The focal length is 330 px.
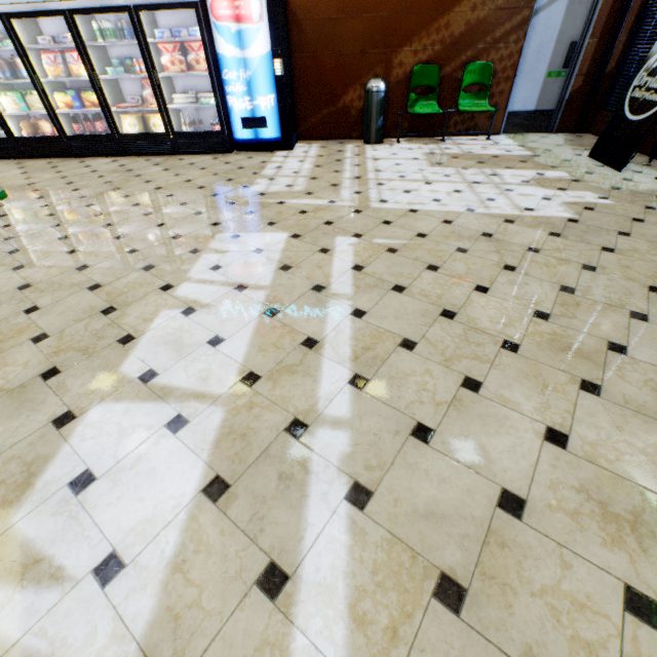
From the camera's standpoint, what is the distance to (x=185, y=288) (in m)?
2.67

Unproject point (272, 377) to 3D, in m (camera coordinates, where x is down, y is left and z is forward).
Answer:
(0.29, 0.33, 1.92)

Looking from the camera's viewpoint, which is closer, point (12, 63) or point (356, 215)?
point (356, 215)

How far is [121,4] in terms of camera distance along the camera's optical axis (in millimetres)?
4812

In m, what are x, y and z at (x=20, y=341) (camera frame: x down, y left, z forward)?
(0.09, 2.11, 2.25)

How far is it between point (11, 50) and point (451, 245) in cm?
834

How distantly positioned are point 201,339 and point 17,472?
1.08 m

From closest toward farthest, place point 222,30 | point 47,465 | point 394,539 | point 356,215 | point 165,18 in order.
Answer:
point 394,539 < point 47,465 < point 356,215 < point 222,30 < point 165,18

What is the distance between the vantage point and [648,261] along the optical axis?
2.72 metres

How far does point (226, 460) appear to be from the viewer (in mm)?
1543

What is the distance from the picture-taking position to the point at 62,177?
17.4 feet

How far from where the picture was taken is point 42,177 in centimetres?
534

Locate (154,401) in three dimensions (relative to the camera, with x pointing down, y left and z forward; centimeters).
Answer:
(41, 96, 182)

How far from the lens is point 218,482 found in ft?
4.80

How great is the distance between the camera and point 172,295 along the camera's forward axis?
2.61 m

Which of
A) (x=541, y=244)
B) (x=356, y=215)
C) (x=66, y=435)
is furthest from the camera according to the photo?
(x=356, y=215)

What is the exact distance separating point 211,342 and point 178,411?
0.54 m

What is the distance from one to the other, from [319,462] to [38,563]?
1136 mm

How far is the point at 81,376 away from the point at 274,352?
3.81 ft

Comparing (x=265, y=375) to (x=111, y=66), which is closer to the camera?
(x=265, y=375)

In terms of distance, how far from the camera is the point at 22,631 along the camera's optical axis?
1.11m

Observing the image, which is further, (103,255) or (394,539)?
(103,255)

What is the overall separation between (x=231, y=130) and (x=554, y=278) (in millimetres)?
5934
